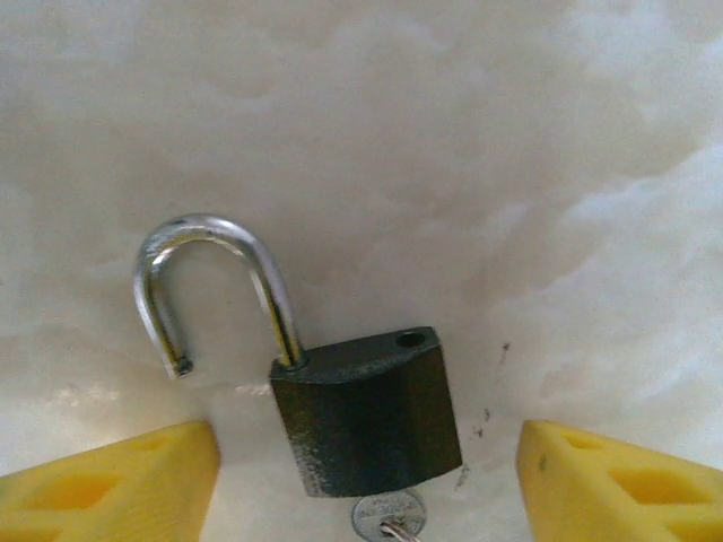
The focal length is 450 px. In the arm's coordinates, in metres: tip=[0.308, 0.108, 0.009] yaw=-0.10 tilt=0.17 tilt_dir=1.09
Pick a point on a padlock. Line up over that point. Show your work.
Padlock: pixel (367, 424)
Going straight down, the gripper lands at: (364, 443)
Error right in the image ≈ 0.000 m
Error up in the image ≈ 0.012 m
Image right, in the arm's axes = (cos(yaw), sin(yaw)) = (cos(-0.10), sin(-0.10)) = (0.995, -0.100)
Image up, in the arm's axes = (-sin(yaw), cos(yaw)) = (0.100, 0.995)
Move = error right * image right + error up * image up = 0.000 * (0.995, -0.100) + 0.012 * (0.100, 0.995) = (0.001, 0.012) m
Target = tip + move = (0.308, 0.108) + (0.001, 0.012) = (0.309, 0.120) m
Distance to move = sqrt(0.001^2 + 0.012^2) = 0.012 m
Lined up to begin with (within 0.02 m)? 0.012 < 0.02, so yes
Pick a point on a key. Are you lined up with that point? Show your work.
Key: pixel (388, 516)
Going straight down, the gripper lands at: (364, 443)
Error right in the image ≈ 0.006 m
Error up in the image ≈ -0.023 m
Image right, in the arm's axes = (cos(yaw), sin(yaw)) = (cos(-0.10), sin(-0.10)) = (0.995, -0.100)
Image up, in the arm's axes = (-sin(yaw), cos(yaw)) = (0.100, 0.995)
Move = error right * image right + error up * image up = 0.006 * (0.995, -0.100) + (-0.023) * (0.100, 0.995) = (0.004, -0.023) m
Target = tip + move = (0.308, 0.108) + (0.004, -0.023) = (0.312, 0.085) m
Distance to move = sqrt(0.004^2 + (-0.023)^2) = 0.023 m
Lined up (within 0.02 m)? 0.023 >= 0.02, so no
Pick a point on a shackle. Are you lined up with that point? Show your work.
Shackle: pixel (205, 225)
Going straight down, the gripper lands at: (364, 443)
Error right in the image ≈ -0.028 m
Error up in the image ≈ 0.046 m
Image right, in the arm's axes = (cos(yaw), sin(yaw)) = (cos(-0.10), sin(-0.10)) = (0.995, -0.100)
Image up, in the arm's axes = (-sin(yaw), cos(yaw)) = (0.100, 0.995)
Move = error right * image right + error up * image up = -0.028 * (0.995, -0.100) + 0.046 * (0.100, 0.995) = (-0.023, 0.049) m
Target = tip + move = (0.308, 0.108) + (-0.023, 0.049) = (0.285, 0.157) m
Distance to move = sqrt((-0.023)^2 + 0.049^2) = 0.054 m
Lined up (within 0.02 m)? 0.054 >= 0.02, so no
